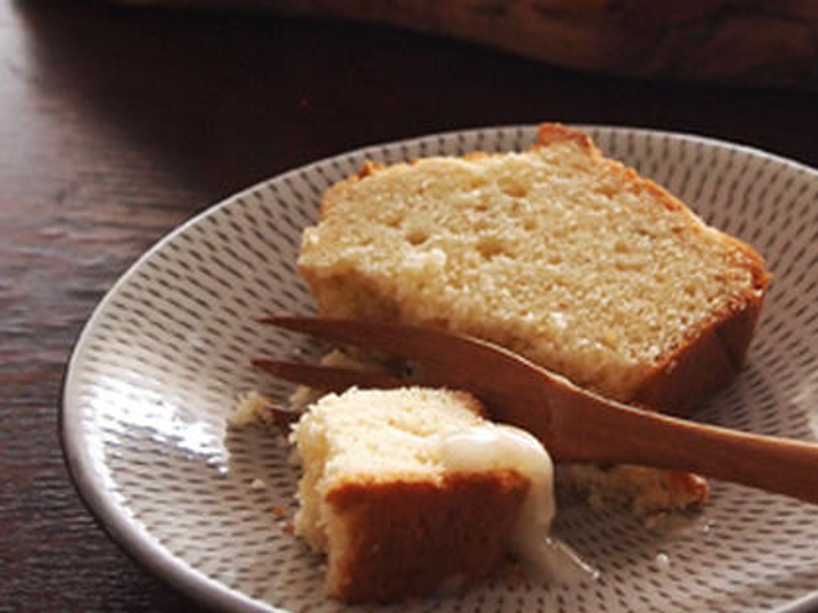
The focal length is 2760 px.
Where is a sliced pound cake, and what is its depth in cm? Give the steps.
Pixel: (545, 264)
Opposite edges: (323, 213), (756, 315)
Span in the image = sqrt((756 - 323)**2 + (315 - 213)**2) = 445 px
Real span ~ 7.9 cm
Distance from the camera = focal length * real span / span in the image = 2760 * 7.9 / 445 = 49.0 cm
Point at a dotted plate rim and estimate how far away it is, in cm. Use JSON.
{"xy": [803, 375], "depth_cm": 48.9}
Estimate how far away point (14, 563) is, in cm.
45.3
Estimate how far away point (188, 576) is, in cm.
41.3
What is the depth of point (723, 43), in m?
0.615
